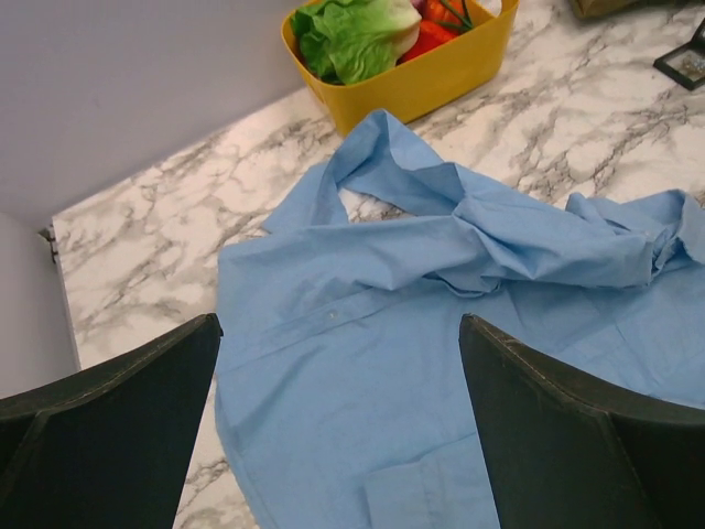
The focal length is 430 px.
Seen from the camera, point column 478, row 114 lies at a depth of 0.636 m.
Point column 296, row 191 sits 0.604 m from the camera.
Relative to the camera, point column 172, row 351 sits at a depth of 0.113 m.
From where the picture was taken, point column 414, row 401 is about 0.458 m away.
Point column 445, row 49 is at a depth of 0.551 m.
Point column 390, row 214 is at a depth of 0.580 m.
